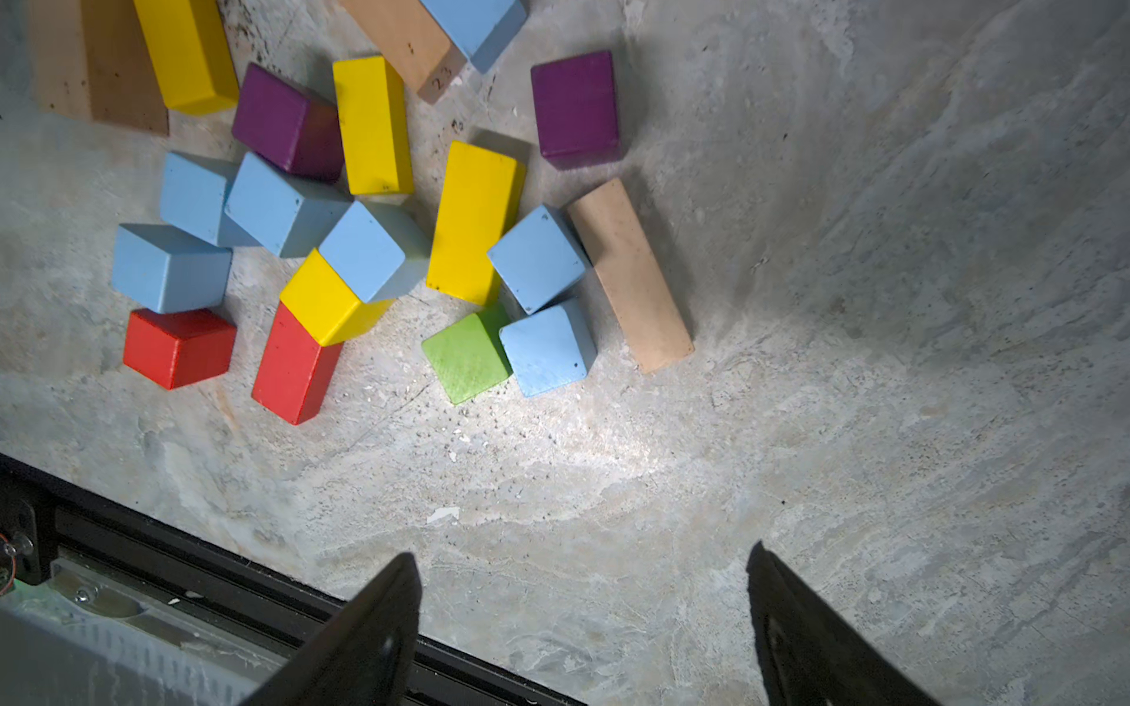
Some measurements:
The light blue cube @ (547,342) sits 162 millimetres from the camera.
End to end, the wooden block @ (606,222) spans about 75 millimetres.
The wooden block @ (606,222) is roughly 24 millimetres across.
The real-world distance between the blue block @ (170,270) and the wooden block @ (606,222) is approximately 205 millimetres.
